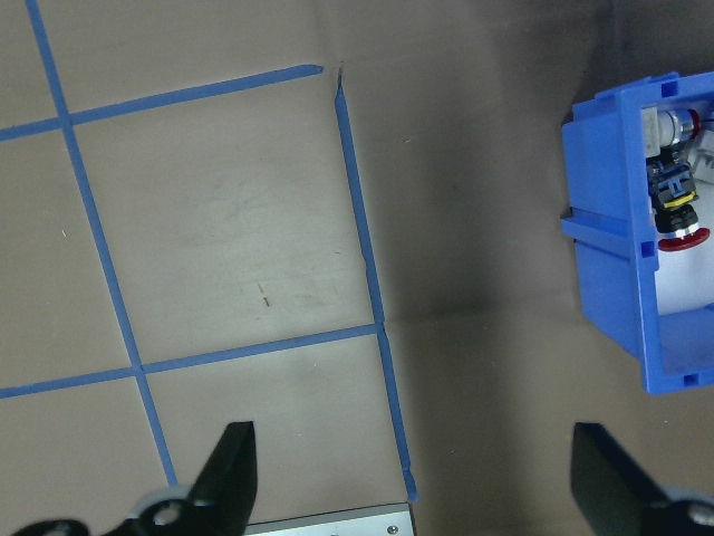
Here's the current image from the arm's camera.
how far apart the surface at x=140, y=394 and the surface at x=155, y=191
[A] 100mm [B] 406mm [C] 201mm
[C]
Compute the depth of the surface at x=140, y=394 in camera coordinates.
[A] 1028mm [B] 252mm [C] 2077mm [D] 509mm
[D]
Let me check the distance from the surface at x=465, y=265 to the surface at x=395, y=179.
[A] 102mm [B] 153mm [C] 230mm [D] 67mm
[A]
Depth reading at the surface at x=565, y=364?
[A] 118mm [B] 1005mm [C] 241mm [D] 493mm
[D]
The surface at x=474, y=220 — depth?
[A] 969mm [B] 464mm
[B]
